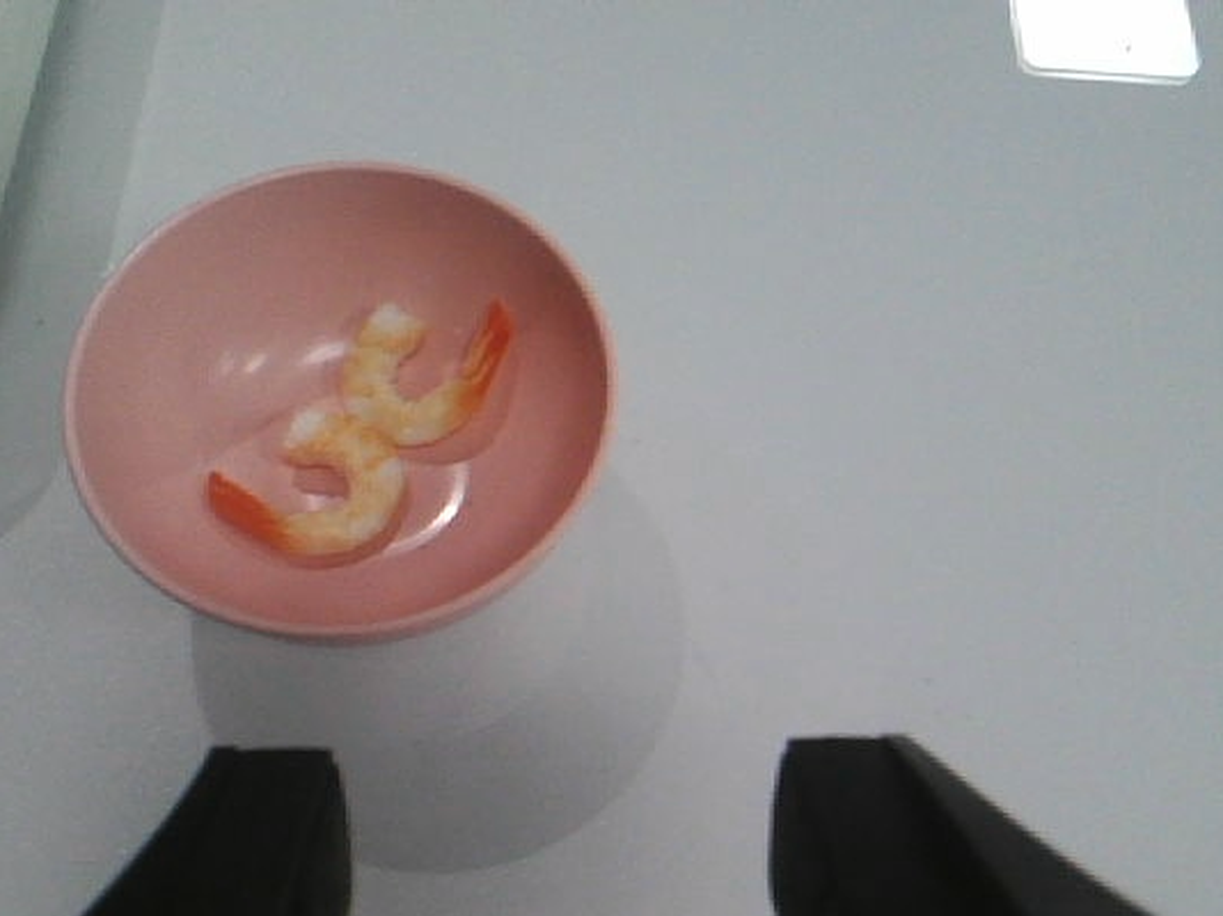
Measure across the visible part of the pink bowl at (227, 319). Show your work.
Physical size ≈ 13.2 cm
Edge pixels: (67, 401), (612, 401)
Size in the image = 612 − 67 = 545 px
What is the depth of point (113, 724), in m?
0.304
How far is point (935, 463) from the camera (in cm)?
33.9
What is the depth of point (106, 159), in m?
0.377
